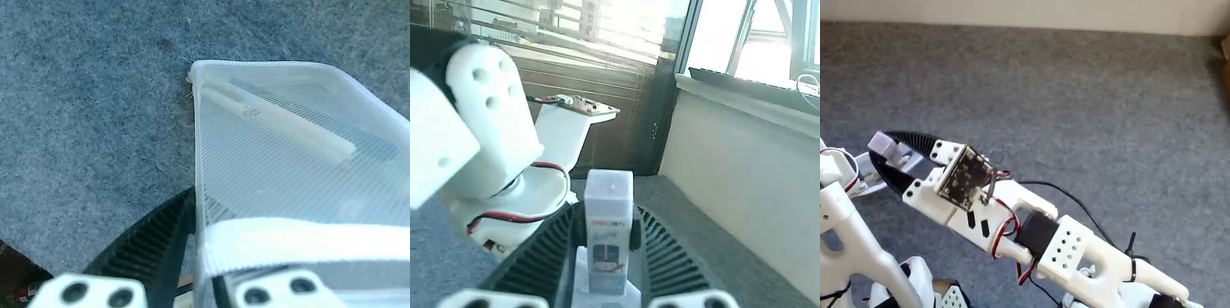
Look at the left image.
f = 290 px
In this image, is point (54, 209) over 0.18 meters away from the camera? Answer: Yes.
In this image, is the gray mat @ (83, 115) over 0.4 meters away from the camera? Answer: No.
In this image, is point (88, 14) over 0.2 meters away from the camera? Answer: Yes.
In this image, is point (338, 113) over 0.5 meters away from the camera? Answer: No.
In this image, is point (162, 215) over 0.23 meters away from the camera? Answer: No.
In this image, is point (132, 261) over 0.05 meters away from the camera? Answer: Yes.
